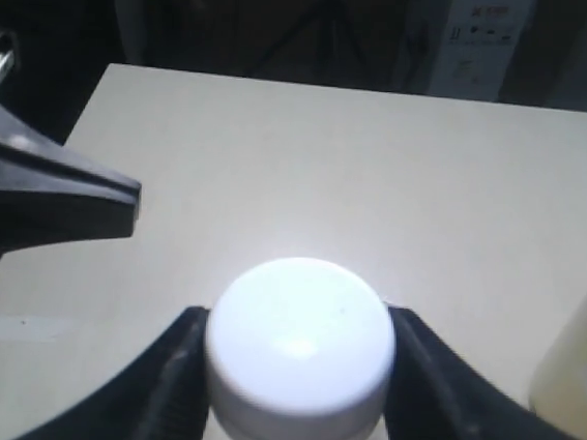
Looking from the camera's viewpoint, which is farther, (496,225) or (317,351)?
(496,225)

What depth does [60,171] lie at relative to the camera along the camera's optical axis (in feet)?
0.63

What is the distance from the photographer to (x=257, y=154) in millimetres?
550

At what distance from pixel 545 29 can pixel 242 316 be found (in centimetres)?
175.3

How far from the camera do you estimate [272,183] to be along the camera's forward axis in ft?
1.70

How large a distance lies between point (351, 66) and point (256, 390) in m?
1.77

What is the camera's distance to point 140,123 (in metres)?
0.57

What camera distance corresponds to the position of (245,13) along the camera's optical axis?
5.228ft

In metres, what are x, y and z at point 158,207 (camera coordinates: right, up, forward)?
(-0.125, 0.012, 0.478)

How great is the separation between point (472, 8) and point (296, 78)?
0.62 meters

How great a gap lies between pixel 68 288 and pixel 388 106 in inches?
16.95

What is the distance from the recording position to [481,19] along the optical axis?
133.6cm

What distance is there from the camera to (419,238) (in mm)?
479

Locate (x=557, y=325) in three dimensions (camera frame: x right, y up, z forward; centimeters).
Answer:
(21.7, -8.7, 42.1)

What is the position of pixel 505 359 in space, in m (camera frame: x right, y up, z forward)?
(0.163, -0.107, 0.394)

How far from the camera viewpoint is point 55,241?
0.20 meters

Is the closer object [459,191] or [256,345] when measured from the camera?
[256,345]

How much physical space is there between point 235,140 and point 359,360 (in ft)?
1.61

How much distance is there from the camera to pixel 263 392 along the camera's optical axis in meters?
0.08

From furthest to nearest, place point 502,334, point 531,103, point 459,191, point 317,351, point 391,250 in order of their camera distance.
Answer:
point 531,103
point 459,191
point 391,250
point 502,334
point 317,351

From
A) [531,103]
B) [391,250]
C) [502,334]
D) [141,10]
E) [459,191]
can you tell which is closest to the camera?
[502,334]

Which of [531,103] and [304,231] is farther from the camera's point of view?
[531,103]

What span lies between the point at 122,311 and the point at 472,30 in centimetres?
128.3
